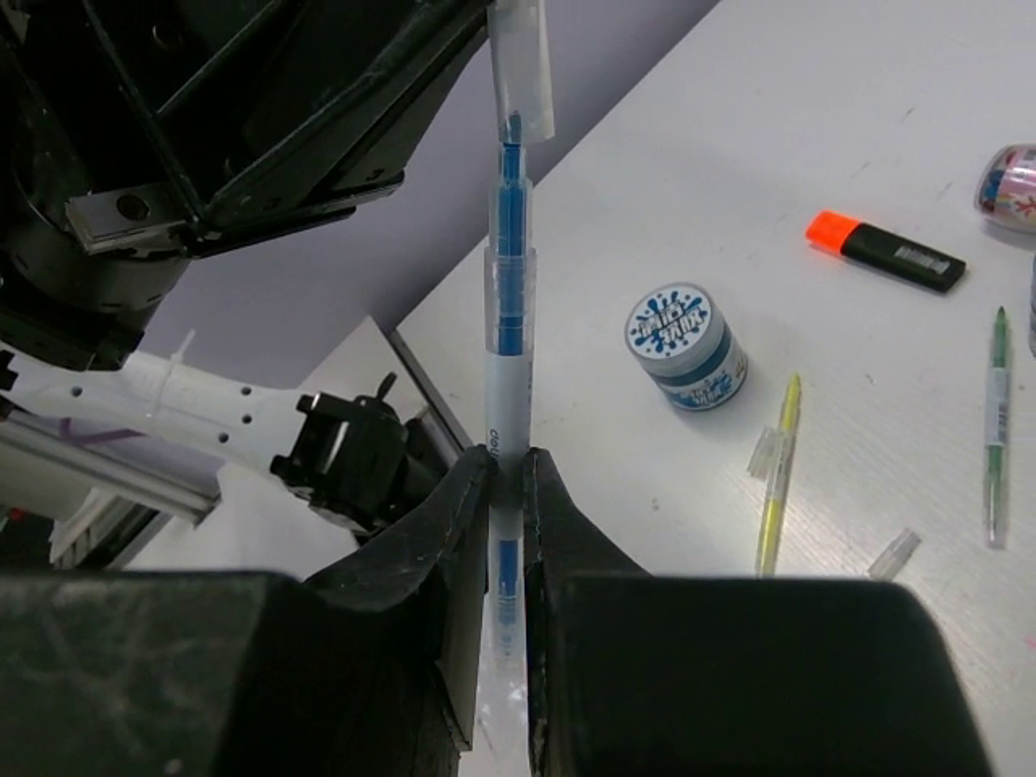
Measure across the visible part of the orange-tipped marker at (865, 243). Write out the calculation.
Physical size ≈ 10.5 cm
Edge pixels: (811, 223), (959, 279)
Apparent size = √((959 - 811)² + (279 - 223)²) = 158 px
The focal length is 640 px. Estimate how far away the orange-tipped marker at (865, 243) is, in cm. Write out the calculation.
Distance = focal length × physical size / apparent size = 640 × 10.5 / 158 = 42.5 cm
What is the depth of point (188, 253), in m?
0.151
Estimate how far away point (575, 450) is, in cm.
49.6
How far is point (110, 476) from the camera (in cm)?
67.2
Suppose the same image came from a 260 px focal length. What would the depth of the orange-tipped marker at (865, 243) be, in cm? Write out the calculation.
Distance = focal length × physical size / apparent size = 260 × 10.5 / 158 = 17.3 cm
